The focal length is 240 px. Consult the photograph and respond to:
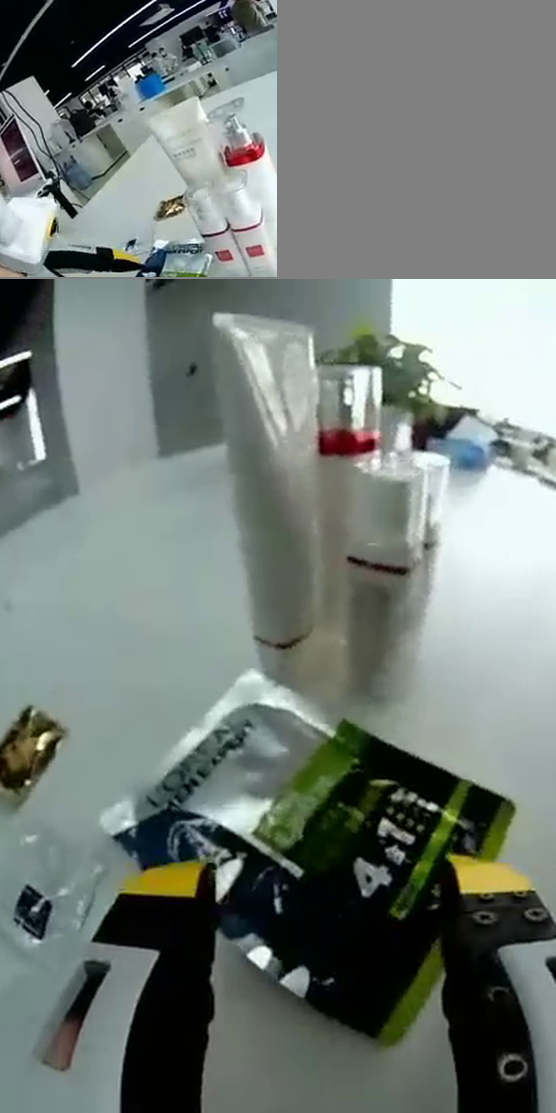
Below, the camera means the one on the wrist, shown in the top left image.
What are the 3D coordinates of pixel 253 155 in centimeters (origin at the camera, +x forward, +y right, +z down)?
(19.3, 9.9, 1.2)

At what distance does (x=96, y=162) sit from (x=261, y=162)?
11.837 feet

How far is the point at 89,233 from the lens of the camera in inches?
21.00

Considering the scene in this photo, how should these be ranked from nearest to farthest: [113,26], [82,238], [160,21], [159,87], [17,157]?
[82,238] < [17,157] < [159,87] < [113,26] < [160,21]

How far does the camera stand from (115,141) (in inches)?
150.47

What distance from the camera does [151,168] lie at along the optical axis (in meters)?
0.70

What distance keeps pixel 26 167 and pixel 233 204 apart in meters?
0.69

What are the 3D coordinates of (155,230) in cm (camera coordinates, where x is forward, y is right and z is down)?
(39.7, 3.0, 15.9)

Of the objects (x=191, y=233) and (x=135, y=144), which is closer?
(x=191, y=233)

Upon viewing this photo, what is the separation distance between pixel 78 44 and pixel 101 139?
2216 mm

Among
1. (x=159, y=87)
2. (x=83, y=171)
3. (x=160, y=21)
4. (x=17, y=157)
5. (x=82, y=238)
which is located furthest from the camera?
(x=160, y=21)

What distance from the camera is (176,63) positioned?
17.649 feet

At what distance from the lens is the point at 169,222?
39.6 cm

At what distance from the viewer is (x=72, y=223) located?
2.153ft

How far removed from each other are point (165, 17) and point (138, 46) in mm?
968

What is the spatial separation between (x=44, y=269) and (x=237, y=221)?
0.20 m

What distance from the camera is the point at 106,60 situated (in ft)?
17.82

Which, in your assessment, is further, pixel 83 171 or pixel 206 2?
pixel 206 2

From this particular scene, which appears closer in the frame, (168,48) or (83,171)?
(83,171)

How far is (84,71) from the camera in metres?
5.40

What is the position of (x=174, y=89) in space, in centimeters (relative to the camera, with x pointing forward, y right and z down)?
(265.5, 39.2, -55.9)

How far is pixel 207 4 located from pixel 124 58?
2331 millimetres

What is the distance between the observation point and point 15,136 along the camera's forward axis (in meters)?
0.70
